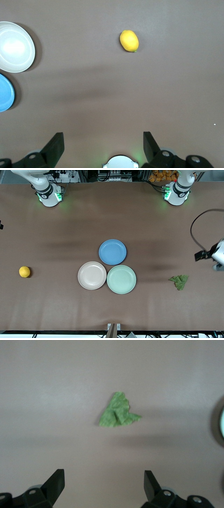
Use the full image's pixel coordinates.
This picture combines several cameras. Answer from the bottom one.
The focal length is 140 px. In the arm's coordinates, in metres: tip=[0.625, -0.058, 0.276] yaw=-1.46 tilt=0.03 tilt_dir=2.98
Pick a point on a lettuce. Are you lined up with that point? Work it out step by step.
Lettuce: at (118, 413)
Where the gripper would land: (110, 434)
Gap right in the image: about 0.025 m
Gap up in the image: about 0.071 m
Image right, in the arm's axes = (cos(yaw), sin(yaw)) = (cos(-1.46), sin(-1.46)) = (0.111, -0.994)
Image up, in the arm's axes = (-sin(yaw), cos(yaw)) = (0.994, 0.111)
Move = gap right * image right + gap up * image up = 0.025 * (0.111, -0.994) + 0.071 * (0.994, 0.111) = (0.073, -0.017) m
Goal = tip + move = (0.625, -0.058) + (0.073, -0.017) = (0.698, -0.075) m
Length of the move = sqrt(0.073^2 + (-0.017)^2) = 0.075 m
Lined up (within 0.02 m)? 0.075 >= 0.02, so no
